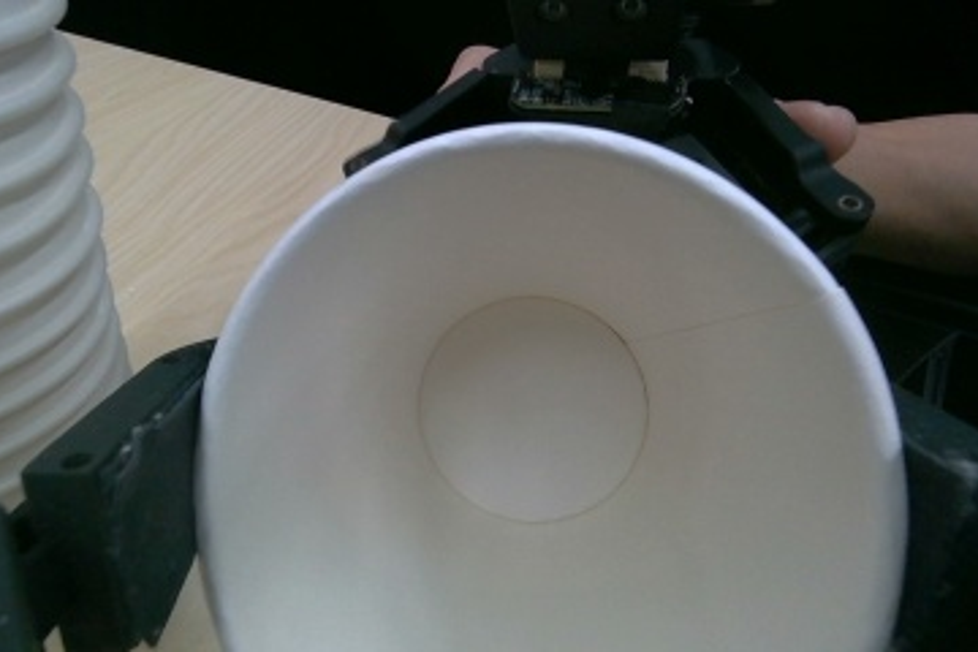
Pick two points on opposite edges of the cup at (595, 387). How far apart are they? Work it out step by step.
Physical span ≈ 8.0 cm
Edges: (205, 387), (886, 387)
Span in the image = 886 - 205 = 681 px
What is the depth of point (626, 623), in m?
0.09
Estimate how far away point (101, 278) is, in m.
0.15
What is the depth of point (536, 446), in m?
0.10
